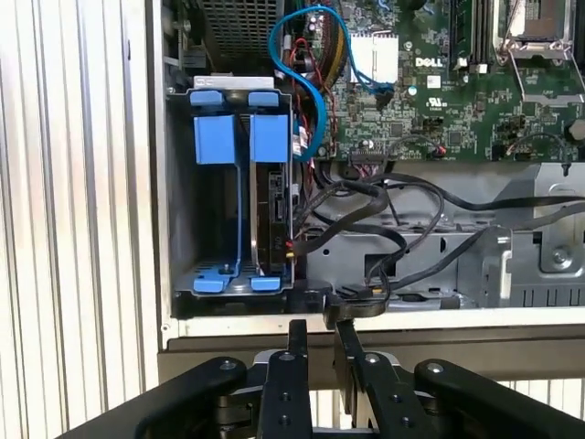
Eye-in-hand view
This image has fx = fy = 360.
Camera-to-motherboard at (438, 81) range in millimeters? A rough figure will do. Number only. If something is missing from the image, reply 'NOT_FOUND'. 342
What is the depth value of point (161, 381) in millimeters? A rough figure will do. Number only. 193
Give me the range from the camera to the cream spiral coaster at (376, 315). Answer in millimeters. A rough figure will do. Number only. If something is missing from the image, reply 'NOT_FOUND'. NOT_FOUND
